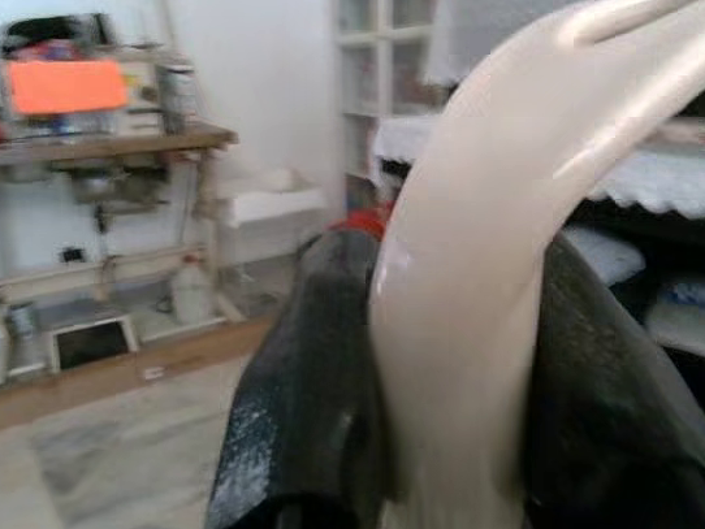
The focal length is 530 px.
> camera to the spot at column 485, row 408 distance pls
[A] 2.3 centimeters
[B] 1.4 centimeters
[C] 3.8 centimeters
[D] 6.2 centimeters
[D] 6.2 centimeters
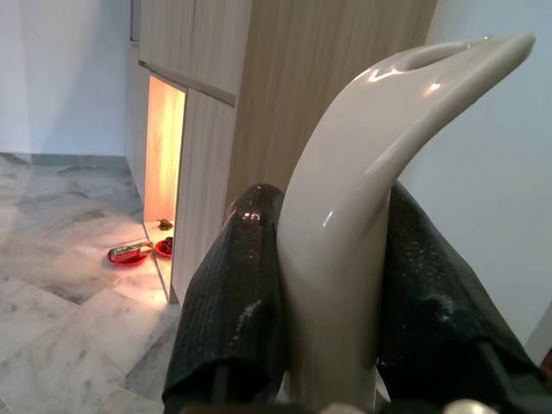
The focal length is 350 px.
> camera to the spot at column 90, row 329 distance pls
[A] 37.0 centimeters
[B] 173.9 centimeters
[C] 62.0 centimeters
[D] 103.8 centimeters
[D] 103.8 centimeters
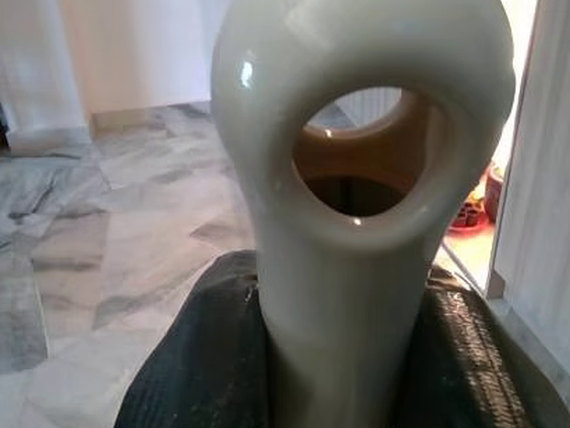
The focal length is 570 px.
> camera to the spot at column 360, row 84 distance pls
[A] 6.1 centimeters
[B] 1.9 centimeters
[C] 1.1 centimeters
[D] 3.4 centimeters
[A] 6.1 centimeters
